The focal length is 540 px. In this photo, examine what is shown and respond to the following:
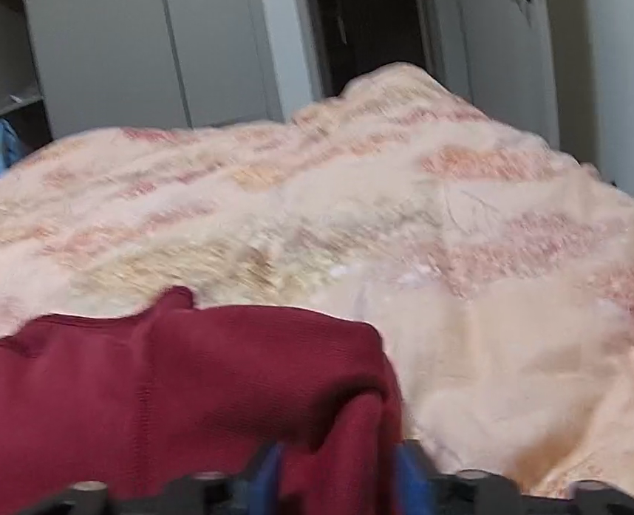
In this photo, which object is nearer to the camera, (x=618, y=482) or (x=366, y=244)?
(x=618, y=482)

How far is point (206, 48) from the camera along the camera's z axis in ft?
8.781

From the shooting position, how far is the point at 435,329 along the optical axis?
295mm

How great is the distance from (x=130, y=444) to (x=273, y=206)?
444 mm

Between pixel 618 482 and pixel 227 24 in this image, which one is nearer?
pixel 618 482

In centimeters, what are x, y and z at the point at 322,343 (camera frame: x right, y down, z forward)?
(0.2, 2.8, 17.6)

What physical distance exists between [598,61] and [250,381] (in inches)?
94.41

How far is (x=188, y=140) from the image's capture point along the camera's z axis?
1499mm

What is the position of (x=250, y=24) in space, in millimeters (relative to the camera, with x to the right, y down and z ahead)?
(-342, -1201, 2633)

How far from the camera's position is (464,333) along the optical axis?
0.954ft

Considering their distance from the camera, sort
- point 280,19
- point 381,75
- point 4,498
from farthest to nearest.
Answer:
point 280,19 → point 381,75 → point 4,498

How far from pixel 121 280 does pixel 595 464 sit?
16.91 inches

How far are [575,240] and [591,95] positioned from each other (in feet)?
7.189

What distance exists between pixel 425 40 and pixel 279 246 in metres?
3.964

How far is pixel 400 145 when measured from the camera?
70.1 centimetres

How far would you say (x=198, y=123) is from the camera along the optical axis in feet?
9.201

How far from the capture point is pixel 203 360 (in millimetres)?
179

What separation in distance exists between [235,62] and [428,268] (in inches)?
102.65

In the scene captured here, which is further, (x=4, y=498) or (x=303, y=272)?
(x=303, y=272)

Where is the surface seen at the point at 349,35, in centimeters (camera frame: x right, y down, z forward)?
(24.0, -173.0, 403.9)

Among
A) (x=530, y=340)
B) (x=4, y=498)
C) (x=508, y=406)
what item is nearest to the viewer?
(x=4, y=498)

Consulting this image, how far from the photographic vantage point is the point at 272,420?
0.158 meters

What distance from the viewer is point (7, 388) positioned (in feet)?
0.720
